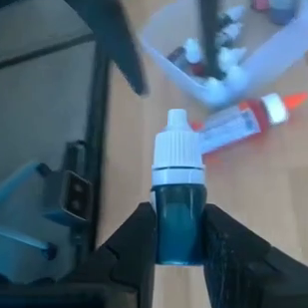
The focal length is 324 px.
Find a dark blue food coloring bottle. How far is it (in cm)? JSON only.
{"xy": [178, 213], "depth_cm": 10.1}
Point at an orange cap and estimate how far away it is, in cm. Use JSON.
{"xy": [293, 101], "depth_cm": 29.7}
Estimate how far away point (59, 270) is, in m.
1.230
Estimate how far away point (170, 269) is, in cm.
29.4
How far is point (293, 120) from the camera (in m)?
0.311
